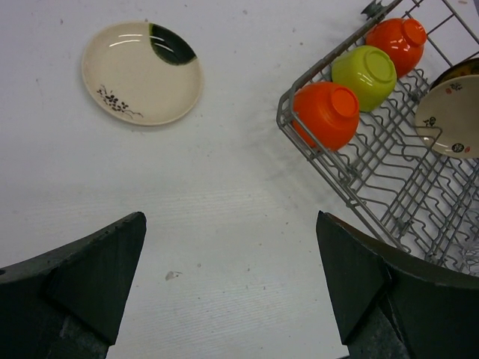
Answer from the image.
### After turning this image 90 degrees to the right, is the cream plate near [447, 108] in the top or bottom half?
bottom

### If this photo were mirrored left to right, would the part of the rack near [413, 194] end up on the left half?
yes

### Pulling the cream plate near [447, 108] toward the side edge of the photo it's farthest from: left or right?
left

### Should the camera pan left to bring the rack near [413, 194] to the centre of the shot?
no

